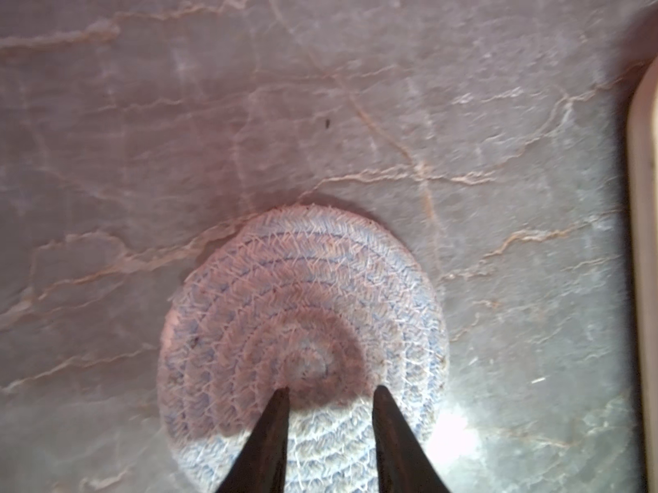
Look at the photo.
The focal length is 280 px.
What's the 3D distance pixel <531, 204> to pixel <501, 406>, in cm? Roughly 7.9 centimeters.
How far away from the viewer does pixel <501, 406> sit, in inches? Roughly 4.6 inches.
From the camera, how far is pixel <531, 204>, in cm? It's about 11.3 centimeters away.
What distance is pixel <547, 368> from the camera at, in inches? I'd estimate 4.6 inches.
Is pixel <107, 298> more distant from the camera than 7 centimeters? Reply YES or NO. YES
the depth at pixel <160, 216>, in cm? It's 9.6 centimeters away.
